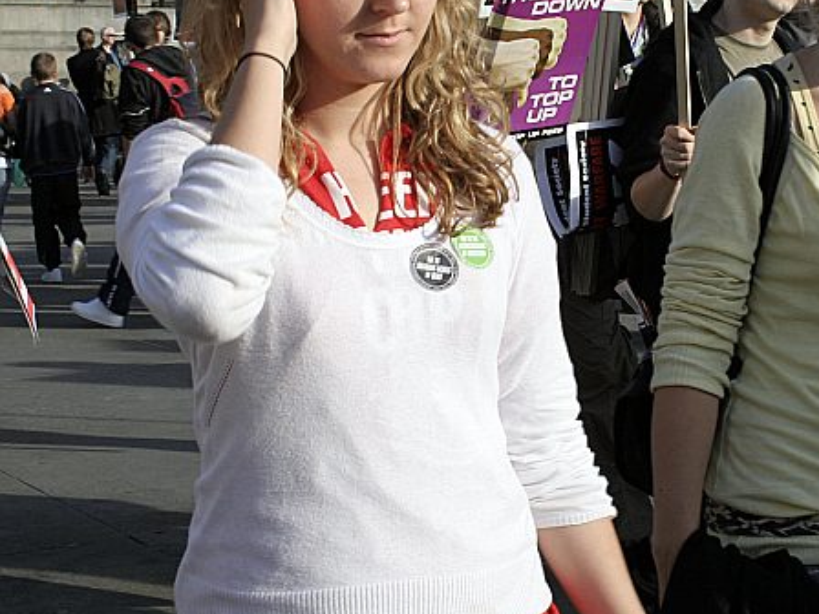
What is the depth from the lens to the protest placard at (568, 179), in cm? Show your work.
Edge pixels: (572, 123), (572, 235)
Real size across the line of sight: about 29.2 cm
Size in the image = 235 - 123 = 112 px
Focal length: about 2000 px
Distance from the camera = focal length * real size / size in the image = 2000 * 29.2 / 112 = 521.4 cm
